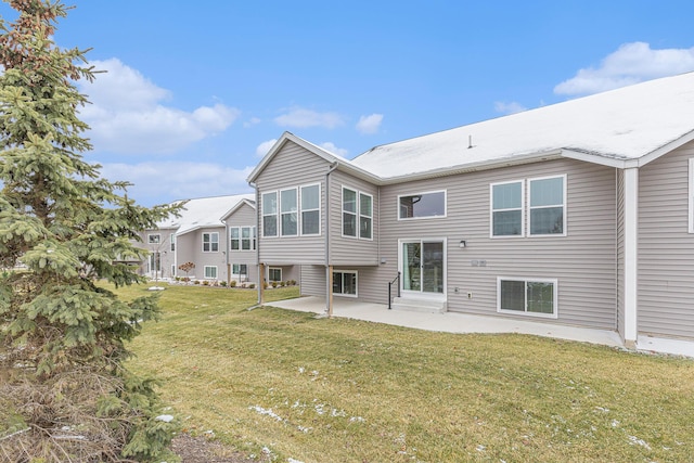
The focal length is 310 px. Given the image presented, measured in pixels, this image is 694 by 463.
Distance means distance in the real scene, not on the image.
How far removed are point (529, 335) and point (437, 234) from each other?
4011 millimetres

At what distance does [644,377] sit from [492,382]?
244 centimetres

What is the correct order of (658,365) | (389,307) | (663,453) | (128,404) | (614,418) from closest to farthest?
(128,404), (663,453), (614,418), (658,365), (389,307)

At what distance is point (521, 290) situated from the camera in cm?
890

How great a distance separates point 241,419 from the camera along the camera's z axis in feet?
12.5

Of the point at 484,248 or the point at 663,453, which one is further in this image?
the point at 484,248

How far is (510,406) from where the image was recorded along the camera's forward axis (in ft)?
13.3

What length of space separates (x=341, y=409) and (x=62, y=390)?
113 inches

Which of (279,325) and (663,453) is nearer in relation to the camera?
(663,453)

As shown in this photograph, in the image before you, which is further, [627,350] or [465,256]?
[465,256]

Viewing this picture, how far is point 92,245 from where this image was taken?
2.53 metres

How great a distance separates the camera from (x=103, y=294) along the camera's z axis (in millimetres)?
2709

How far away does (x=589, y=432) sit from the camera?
351 centimetres

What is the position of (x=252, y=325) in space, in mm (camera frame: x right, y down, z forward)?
(-2595, 2580, 8539)

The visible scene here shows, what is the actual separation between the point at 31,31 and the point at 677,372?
957cm

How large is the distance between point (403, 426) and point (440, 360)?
227 cm

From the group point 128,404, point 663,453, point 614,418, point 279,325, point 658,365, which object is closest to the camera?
point 128,404

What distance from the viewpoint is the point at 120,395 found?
8.64ft

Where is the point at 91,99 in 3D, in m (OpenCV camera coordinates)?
(-2.61, -1.35, 3.19)

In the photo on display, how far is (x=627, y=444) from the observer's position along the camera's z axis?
10.8ft

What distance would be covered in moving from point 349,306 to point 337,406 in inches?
274

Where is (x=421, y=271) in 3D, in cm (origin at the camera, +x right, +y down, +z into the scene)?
(255, 138, 1071)

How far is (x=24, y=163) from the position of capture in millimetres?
2277
